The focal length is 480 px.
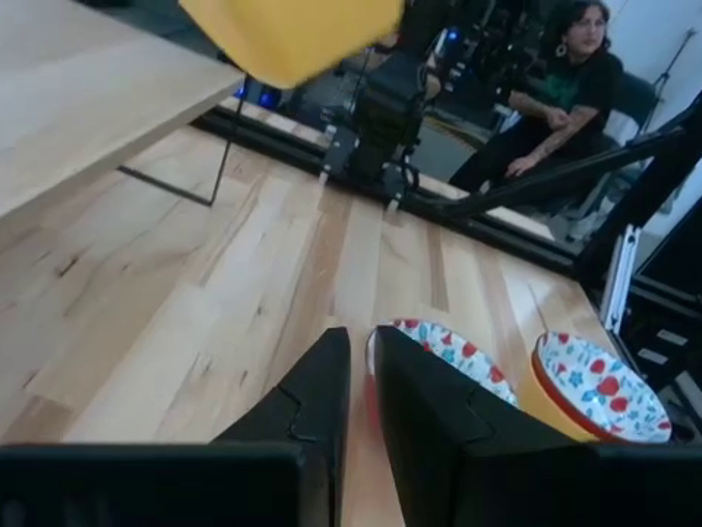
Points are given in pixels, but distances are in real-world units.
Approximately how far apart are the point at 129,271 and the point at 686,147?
26.03 inches

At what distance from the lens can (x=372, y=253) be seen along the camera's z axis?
1.850 ft

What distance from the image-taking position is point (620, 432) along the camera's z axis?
42.0cm

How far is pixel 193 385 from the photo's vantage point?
320 millimetres

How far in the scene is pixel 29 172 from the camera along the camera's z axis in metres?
0.197

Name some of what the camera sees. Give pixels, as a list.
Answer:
- person (553, 88)

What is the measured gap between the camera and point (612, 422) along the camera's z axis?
434 mm

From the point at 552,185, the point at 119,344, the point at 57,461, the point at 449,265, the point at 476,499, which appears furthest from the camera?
the point at 552,185

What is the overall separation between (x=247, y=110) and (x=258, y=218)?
0.352 meters

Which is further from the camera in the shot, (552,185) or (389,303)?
(552,185)

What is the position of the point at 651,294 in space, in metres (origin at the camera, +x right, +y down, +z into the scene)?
(0.453, 0.048, 0.739)

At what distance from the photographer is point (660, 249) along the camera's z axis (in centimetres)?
292.9

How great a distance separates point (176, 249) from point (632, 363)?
0.543 m

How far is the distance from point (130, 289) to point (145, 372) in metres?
0.086

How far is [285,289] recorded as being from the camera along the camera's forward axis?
17.53 inches

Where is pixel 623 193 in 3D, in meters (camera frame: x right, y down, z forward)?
(0.388, -0.099, 0.699)

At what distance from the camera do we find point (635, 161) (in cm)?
62.7

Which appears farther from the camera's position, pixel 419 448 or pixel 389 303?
pixel 389 303
